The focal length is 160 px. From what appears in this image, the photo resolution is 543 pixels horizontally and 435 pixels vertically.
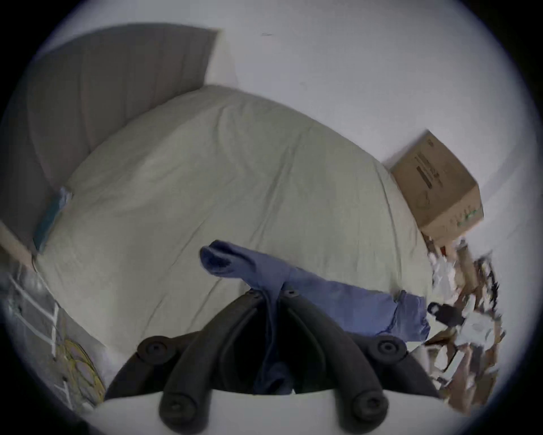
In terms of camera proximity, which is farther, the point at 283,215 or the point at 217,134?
the point at 217,134

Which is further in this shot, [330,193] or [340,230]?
[330,193]

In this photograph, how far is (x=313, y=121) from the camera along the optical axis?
2.803ft

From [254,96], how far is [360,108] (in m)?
0.662

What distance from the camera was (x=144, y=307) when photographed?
0.531 ft

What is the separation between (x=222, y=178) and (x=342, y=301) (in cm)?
36.2

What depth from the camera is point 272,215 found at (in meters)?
0.337

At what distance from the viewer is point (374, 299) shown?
0.299 metres

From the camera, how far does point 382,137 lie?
865mm

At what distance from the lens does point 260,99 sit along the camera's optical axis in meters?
0.762

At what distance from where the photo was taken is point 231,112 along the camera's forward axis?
545 mm

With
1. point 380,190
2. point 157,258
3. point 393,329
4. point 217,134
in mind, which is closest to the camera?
point 157,258

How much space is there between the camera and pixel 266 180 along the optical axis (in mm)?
388

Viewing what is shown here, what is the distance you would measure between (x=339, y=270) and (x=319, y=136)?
0.662 meters

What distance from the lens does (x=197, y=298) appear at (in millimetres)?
203

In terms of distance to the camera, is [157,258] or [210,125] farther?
[210,125]

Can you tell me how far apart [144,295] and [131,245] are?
0.286 feet

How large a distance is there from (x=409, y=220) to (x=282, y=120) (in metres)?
0.835

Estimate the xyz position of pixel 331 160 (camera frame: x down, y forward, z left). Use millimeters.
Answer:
(-239, 607, -247)

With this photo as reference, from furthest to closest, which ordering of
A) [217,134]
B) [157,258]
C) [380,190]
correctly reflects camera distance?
[380,190], [217,134], [157,258]

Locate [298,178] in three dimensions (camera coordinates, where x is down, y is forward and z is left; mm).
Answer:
(-112, 442, -75)

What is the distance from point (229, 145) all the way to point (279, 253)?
0.324 m

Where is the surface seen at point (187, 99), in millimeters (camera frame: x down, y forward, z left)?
(-523, 519, 372)
